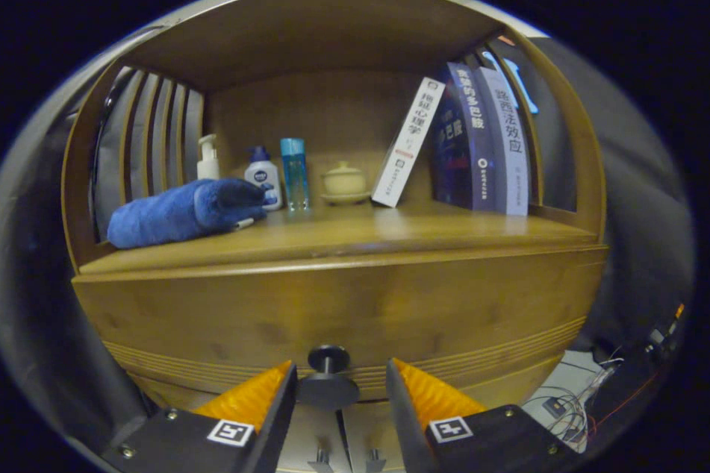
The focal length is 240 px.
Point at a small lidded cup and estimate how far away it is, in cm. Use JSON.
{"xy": [345, 181], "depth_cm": 35.0}
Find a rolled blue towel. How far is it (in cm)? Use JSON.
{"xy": [185, 211], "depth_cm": 18.3}
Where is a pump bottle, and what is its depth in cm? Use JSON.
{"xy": [207, 158], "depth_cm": 34.2}
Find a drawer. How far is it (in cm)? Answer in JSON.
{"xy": [338, 307], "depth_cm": 14.5}
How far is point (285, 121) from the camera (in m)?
0.396
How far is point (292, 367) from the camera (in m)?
0.132
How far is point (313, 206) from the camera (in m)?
0.420
